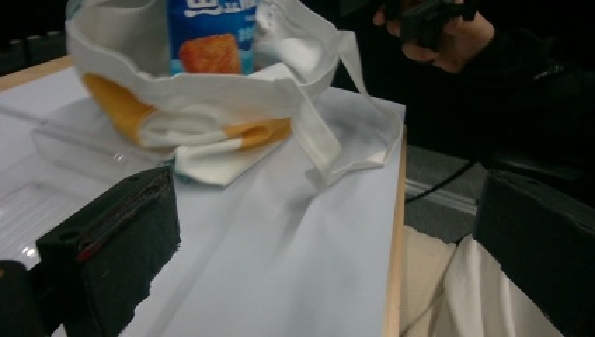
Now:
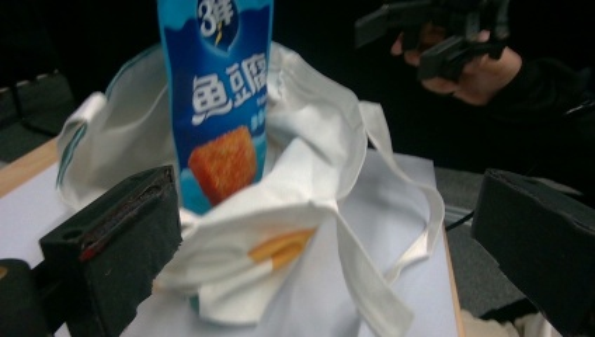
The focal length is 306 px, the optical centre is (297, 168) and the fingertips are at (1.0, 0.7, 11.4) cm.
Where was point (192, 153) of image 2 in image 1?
[183, 45]
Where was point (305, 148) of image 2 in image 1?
[286, 69]
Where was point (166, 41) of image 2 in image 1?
out of view
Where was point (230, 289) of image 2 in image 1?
[202, 153]
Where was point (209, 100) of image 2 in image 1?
[202, 1]
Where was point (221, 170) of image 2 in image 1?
[207, 69]
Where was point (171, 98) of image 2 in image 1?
out of view
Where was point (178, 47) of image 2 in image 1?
out of view
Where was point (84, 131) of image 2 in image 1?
out of view
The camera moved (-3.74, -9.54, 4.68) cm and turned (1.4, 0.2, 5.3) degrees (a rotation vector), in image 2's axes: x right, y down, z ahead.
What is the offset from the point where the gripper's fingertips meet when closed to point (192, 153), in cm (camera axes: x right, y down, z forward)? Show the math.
Match in image 1: (183, 45)
Lens distortion: small
Corrected for the turn = (183, 45) rotated by (-1.4, -0.2, -5.3) degrees = (172, 64)
Shift in y = 64 - 153 = -89 px
Pixels from centre = 64 - 168 = -104 px
Depth = (focal length * move down - pixels from centre * move ahead) / shift = (306 * (-9.54) - (-104) * 4.68) / (-89) = (-2919.24 - (-486.72)) / (-89) = -2432.52 / (-89) = 27.3 cm
Right of the camera = (x - centre x) * depth / focal length = (192 - 297) * 27.3 / 306 = -9.4 cm
Down from the camera = (y - centre y) * depth / focal length = (153 - 168) * 27.3 / 306 = -1.3 cm
From the fingertips = (right, down, depth) - fingertips = (-9.4, -1.3, 27.3) - (1.0, 0.7, 11.4) = (-10.4, -2.0, 15.9) cm
Between the fingers? no
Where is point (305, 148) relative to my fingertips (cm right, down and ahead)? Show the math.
Match in image 1: (286, 69)
Lens distortion: small
Corrected for the turn = (286, 69) rotated by (-1.4, -0.2, -5.3) degrees = (276, 79)
Shift in y = 79 - 148 = -69 px
Pixels from centre = 79 - 168 = -89 px
Depth = (focal length * move down - pixels from centre * move ahead) / shift = (306 * (-9.54) - (-89) * 4.68) / (-69) = (-2919.24 - (-416.52)) / (-69) = -2502.72 / (-69) = 36.3 cm
Right of the camera = (x - centre x) * depth / focal length = (305 - 297) * 36.3 / 306 = 0.9 cm
Down from the camera = (y - centre y) * depth / focal length = (148 - 168) * 36.3 / 306 = -2.4 cm
From the fingertips = (right, down, depth) - fingertips = (0.9, -2.4, 36.3) - (1.0, 0.7, 11.4) = (-0.1, -3.1, 24.9) cm
Between the fingers? no
